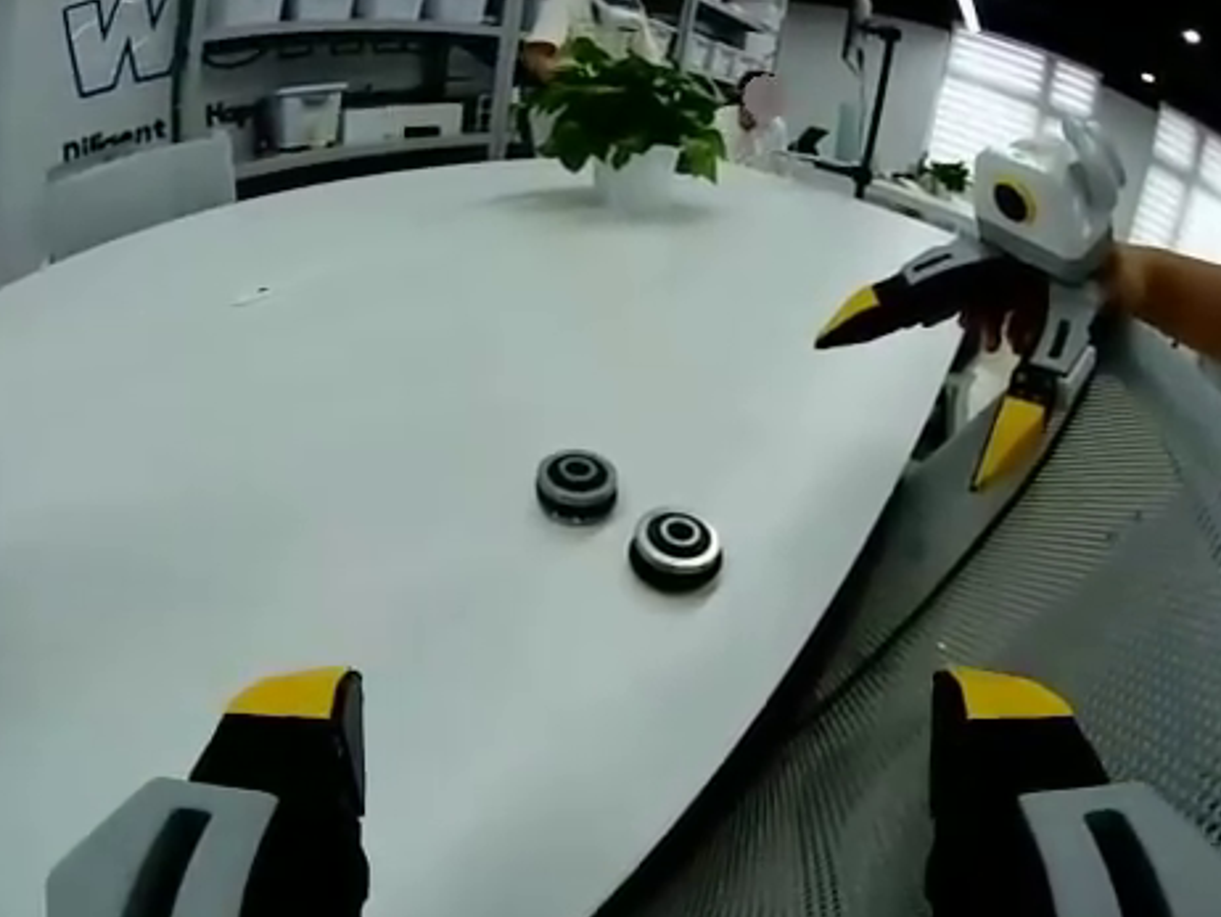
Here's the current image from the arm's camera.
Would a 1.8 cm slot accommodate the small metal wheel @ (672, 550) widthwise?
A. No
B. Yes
A
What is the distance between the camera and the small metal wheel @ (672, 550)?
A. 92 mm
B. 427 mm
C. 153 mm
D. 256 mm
D
